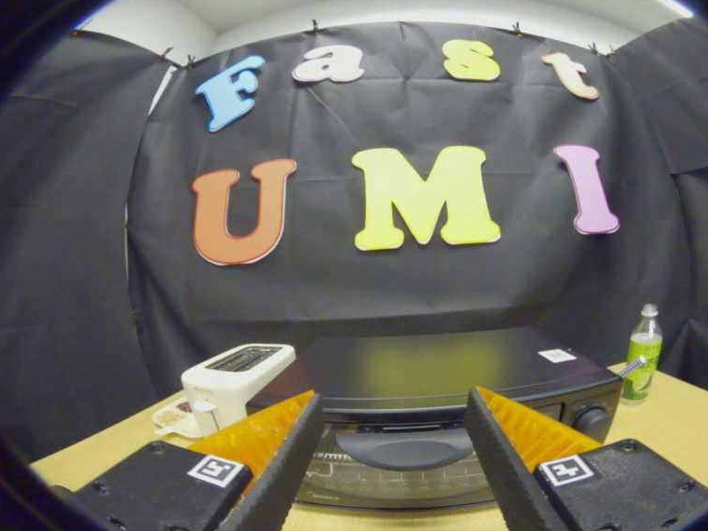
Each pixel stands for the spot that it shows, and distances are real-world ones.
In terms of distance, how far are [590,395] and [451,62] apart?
45.02 inches

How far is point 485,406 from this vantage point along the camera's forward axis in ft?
0.367

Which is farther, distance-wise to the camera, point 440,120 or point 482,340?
point 440,120

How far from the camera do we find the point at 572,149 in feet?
2.080

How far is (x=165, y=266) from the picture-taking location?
2.496ft

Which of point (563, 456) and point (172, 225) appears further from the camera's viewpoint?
point (172, 225)

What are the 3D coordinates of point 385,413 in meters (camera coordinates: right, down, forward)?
(0.018, 0.113, 0.177)

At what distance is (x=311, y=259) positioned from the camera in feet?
2.388

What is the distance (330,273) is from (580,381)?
0.602m

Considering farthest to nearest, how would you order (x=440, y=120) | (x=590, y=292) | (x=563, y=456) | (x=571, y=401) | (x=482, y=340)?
(x=440, y=120) → (x=590, y=292) → (x=482, y=340) → (x=571, y=401) → (x=563, y=456)

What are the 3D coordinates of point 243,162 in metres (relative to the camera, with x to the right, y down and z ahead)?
(-0.341, -0.352, 0.809)

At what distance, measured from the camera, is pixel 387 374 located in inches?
9.99

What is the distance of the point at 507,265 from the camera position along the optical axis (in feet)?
2.128

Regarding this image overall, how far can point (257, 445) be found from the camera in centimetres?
9.0

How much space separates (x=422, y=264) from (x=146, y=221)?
0.849 metres

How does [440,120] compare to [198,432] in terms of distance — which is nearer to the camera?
[198,432]

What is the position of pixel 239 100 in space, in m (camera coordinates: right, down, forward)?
(-0.434, -0.672, 0.852)

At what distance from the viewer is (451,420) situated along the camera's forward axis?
16.8 centimetres

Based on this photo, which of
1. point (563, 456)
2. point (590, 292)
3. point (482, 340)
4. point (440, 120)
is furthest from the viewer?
point (440, 120)

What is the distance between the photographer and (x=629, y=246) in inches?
22.66

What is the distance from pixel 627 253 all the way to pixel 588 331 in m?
0.287

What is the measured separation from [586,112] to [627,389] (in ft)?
3.223

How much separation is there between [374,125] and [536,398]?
85.1 centimetres
